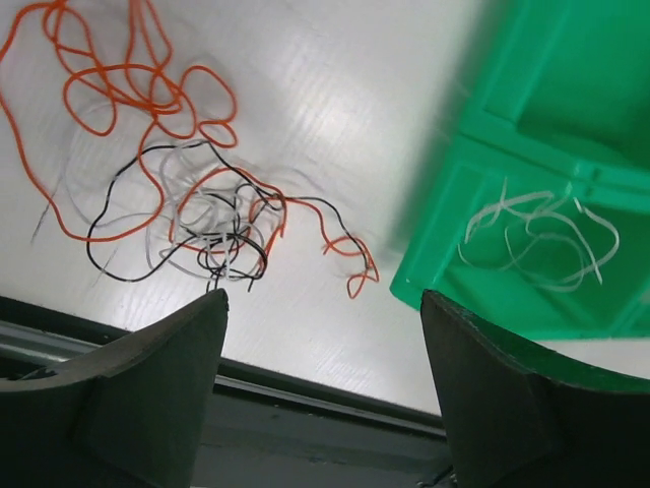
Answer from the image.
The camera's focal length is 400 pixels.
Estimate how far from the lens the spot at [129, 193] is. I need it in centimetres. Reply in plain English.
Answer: The image puts the spot at [129, 193] at a depth of 22.6 centimeters.
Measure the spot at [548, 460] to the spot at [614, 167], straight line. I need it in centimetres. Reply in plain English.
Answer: The straight-line distance between the spot at [548, 460] and the spot at [614, 167] is 20.9 centimeters.
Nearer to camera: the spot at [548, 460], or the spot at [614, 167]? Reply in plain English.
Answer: Checking the spot at [548, 460] against the spot at [614, 167], the one with less depth is the spot at [548, 460].
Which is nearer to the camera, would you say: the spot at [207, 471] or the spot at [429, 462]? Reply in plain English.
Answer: For the spot at [207, 471] versus the spot at [429, 462], closer to the camera is the spot at [207, 471].
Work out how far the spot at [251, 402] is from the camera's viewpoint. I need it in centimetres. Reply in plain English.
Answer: The spot at [251, 402] sits 35.3 centimeters from the camera.
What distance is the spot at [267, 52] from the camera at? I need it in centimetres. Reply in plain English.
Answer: The distance from the camera to the spot at [267, 52] is 20.6 centimeters.
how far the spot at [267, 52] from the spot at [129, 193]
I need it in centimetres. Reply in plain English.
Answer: In the real scene, the spot at [267, 52] and the spot at [129, 193] are separated by 11.0 centimeters, point to point.
